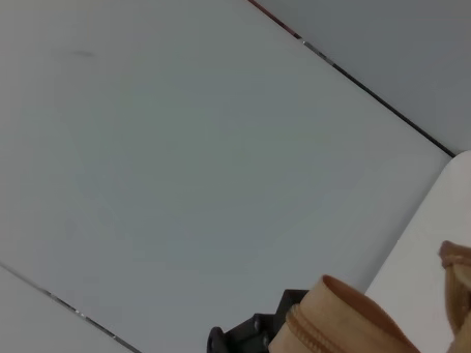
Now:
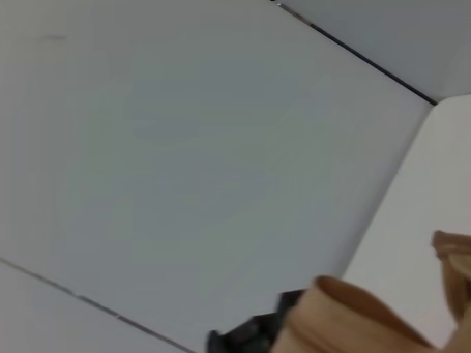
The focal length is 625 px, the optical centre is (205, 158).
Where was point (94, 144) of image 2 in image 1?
[108, 161]
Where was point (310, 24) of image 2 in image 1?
[333, 64]
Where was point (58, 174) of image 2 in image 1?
[69, 187]
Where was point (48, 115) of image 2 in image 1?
[66, 128]
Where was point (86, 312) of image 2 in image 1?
[82, 329]
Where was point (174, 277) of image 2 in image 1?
[174, 304]
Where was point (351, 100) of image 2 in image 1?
[369, 143]
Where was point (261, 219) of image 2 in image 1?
[267, 254]
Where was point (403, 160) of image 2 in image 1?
[417, 209]
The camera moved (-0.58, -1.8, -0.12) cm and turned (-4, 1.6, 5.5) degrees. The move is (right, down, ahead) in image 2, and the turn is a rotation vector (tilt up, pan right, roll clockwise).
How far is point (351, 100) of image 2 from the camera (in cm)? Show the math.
Match in image 1: (369, 143)
Lens distortion: small
With the camera's turn undone = (369, 143) rotated by (4, -1.6, -5.5) degrees = (347, 85)
Disparity in y = 85 − 100 = -15 px
Pixels from centre = 85 − 158 = -73 px
Depth = (focal length × move down − pixels from centre × move ahead) ÷ disparity = (625 × (-1.8) − (-73) × (-0.12)) ÷ (-15) = (-1125 − 8.76) ÷ (-15) = -1133.76 ÷ (-15) = 75.6 cm
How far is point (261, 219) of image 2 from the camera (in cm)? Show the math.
Match in image 1: (267, 254)
Lens distortion: small
With the camera's turn undone = (267, 254) rotated by (4, -1.6, -5.5) degrees = (256, 204)
Disparity in y = 204 − 219 = -15 px
Pixels from centre = 204 − 158 = 46 px
Depth = (focal length × move down − pixels from centre × move ahead) ÷ disparity = (625 × (-1.8) − 46 × (-0.12)) ÷ (-15) = (-1125 − (-5.52)) ÷ (-15) = -1119.48 ÷ (-15) = 74.6 cm
